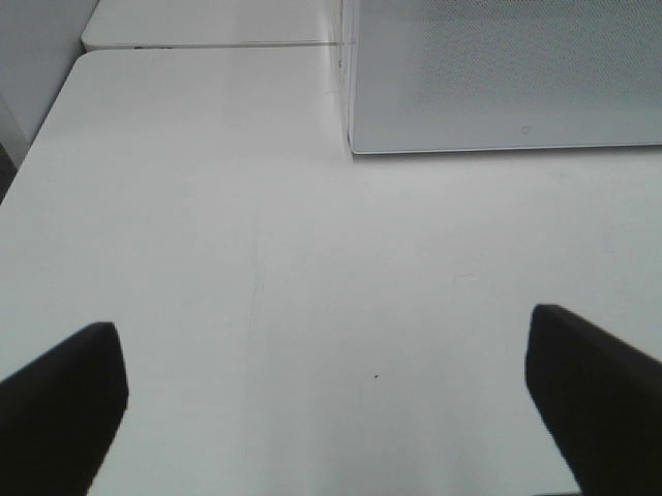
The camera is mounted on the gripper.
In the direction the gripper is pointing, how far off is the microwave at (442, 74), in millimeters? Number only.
372
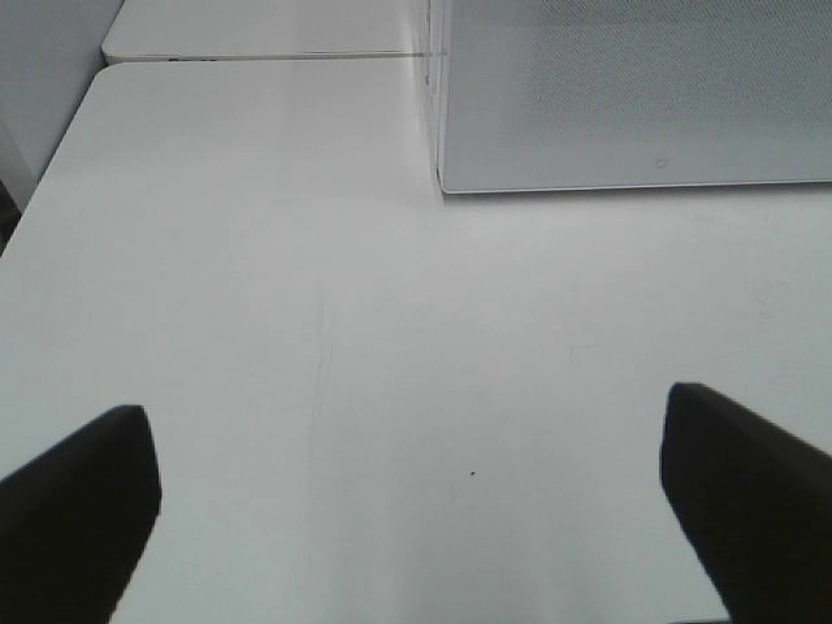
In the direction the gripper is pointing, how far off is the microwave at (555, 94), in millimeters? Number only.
373
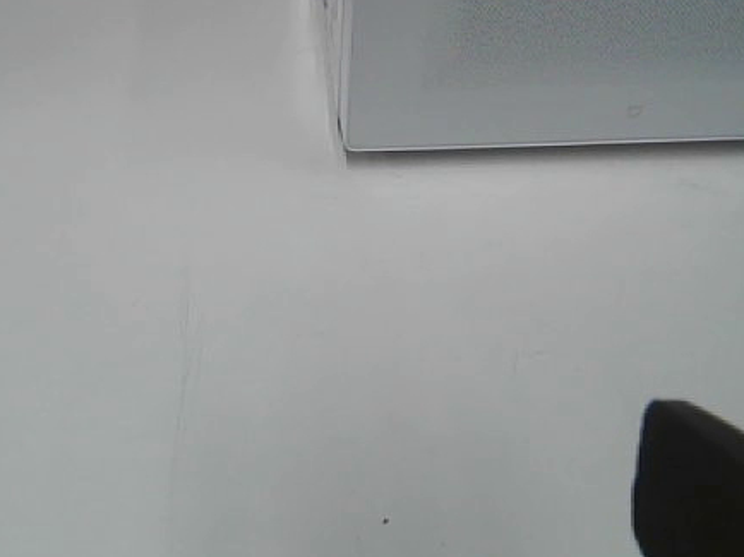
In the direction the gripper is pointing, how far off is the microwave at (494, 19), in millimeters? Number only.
374
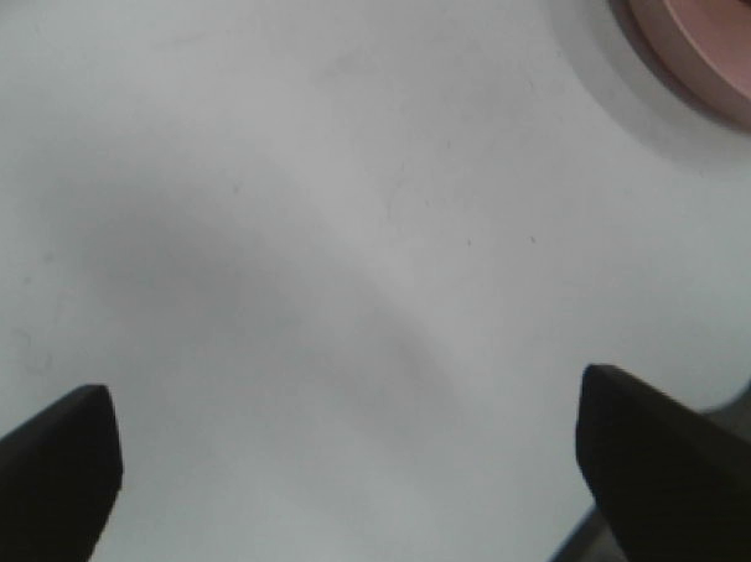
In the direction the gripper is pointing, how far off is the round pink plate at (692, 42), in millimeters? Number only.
221
